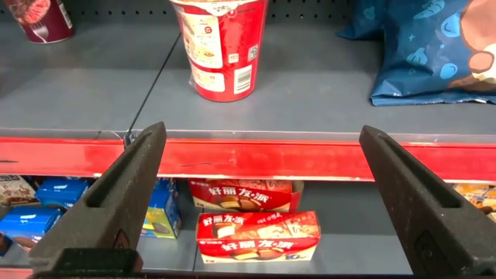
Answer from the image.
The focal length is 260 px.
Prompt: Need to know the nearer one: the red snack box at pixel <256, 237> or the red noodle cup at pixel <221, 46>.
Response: red noodle cup

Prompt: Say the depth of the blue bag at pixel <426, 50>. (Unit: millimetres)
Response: 245

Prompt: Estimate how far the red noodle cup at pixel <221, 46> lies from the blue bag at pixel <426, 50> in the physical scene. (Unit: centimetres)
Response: 19.7

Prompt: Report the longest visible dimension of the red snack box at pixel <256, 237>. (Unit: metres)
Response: 0.231

